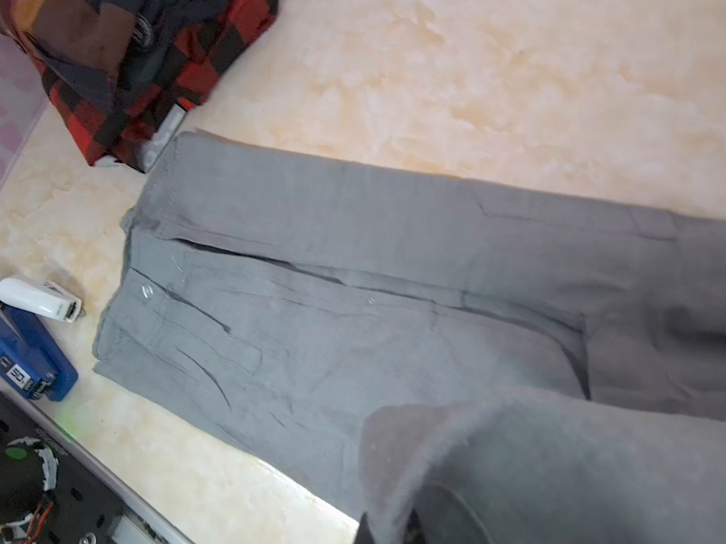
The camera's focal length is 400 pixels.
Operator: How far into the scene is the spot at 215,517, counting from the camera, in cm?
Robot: 32.7 cm
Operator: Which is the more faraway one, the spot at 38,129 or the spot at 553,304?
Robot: The spot at 38,129
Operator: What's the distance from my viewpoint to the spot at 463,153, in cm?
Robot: 33.9 cm
